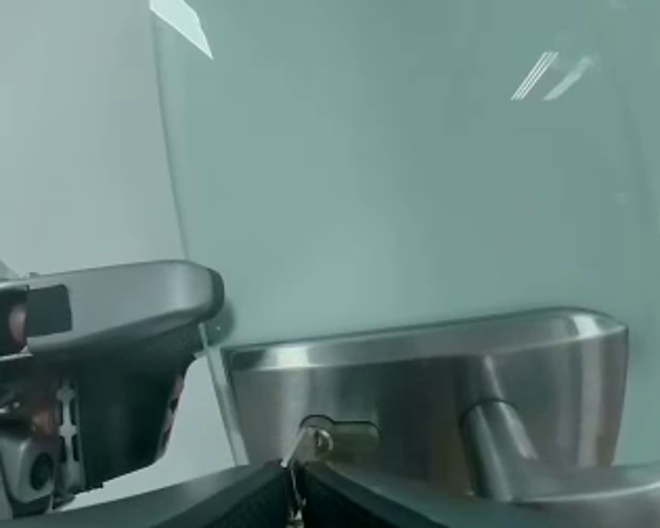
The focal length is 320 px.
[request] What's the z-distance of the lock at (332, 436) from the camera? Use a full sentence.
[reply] The estimated depth of the lock at (332, 436) from the camera is 13.1 centimetres.
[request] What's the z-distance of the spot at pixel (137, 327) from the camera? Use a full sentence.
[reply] The estimated depth of the spot at pixel (137, 327) from the camera is 8.9 centimetres.
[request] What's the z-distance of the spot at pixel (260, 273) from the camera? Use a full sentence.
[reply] The estimated depth of the spot at pixel (260, 273) from the camera is 14.8 centimetres.
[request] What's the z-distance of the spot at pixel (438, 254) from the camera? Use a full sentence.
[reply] The estimated depth of the spot at pixel (438, 254) from the camera is 13.8 centimetres.
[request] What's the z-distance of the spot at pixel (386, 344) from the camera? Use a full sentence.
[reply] The estimated depth of the spot at pixel (386, 344) from the camera is 13.4 centimetres.
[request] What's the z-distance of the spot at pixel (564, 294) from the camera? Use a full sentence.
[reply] The estimated depth of the spot at pixel (564, 294) from the camera is 12.5 centimetres.
